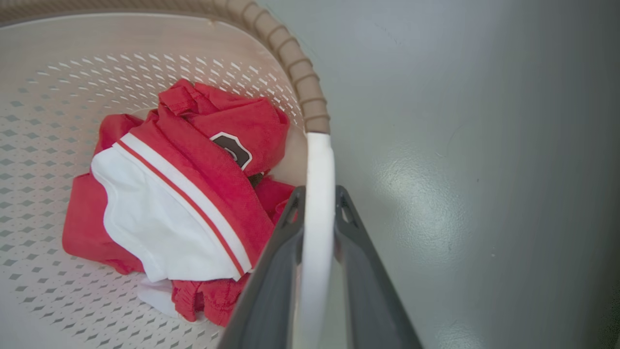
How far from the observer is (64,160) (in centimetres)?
22.6

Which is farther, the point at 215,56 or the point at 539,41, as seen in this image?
the point at 539,41

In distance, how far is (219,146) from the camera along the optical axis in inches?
7.34

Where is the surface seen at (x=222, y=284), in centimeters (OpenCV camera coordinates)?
(-6.8, 8.5, 18.3)

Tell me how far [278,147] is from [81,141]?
212 mm

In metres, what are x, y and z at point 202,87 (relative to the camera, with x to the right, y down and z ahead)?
(-0.088, -0.070, 0.192)

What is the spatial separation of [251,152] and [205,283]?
0.356 ft

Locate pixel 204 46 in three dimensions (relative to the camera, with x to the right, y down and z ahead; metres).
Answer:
(-0.069, -0.084, 0.154)

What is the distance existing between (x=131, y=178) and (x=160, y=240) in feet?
0.17

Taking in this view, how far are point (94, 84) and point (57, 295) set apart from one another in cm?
18.4

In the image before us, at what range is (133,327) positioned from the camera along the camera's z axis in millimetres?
188

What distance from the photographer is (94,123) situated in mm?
233

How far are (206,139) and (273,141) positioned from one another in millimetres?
52

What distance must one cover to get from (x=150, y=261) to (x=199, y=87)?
150 millimetres

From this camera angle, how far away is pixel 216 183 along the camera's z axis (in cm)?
18.0

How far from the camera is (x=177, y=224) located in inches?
6.83

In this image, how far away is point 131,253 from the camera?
0.654 feet

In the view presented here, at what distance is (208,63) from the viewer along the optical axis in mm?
170

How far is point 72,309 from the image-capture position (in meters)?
0.19
